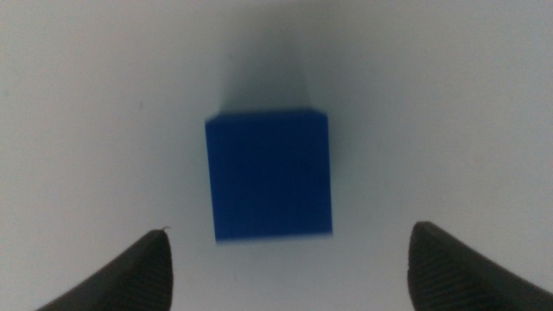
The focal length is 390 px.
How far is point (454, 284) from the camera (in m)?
0.091
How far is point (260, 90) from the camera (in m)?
0.206
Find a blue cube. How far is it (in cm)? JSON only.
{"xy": [270, 175], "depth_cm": 16.3}
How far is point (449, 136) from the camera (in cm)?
21.4
